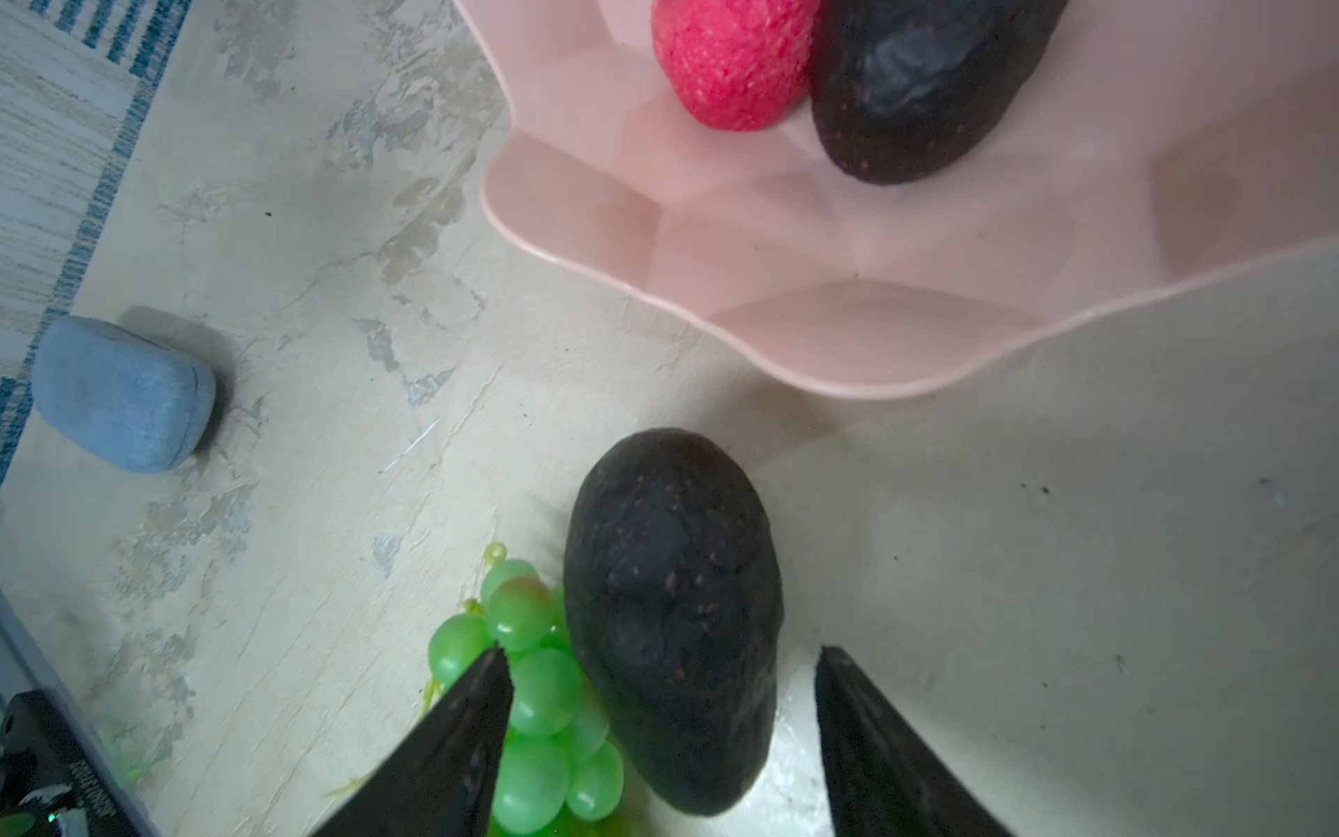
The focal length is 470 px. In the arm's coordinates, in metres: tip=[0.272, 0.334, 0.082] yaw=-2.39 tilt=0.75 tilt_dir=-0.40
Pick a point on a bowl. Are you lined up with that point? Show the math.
Bowl: pixel (1151, 176)
Spot straight below the gripper: (670, 670)
Error right in the picture ≈ 0.108 m
Error up in the picture ≈ 0.101 m
Picture right, in the arm's axes = (cos(yaw), sin(yaw)) = (cos(-2.39), sin(-2.39)) = (-0.731, -0.683)
Picture up, in the arm's axes = (-sin(yaw), cos(yaw)) = (0.683, -0.731)
Move = error right × picture right + error up × picture up = 0.108 × (-0.731, -0.683) + 0.101 × (0.683, -0.731) = (-0.010, -0.148) m
New position = tip + move = (0.272, 0.334) + (-0.010, -0.148) = (0.262, 0.186) m
Distance to move = √((-0.010)² + (-0.148)²) = 0.148 m
Lined up (within 0.02 m)? 0.148 ≥ 0.02, so no
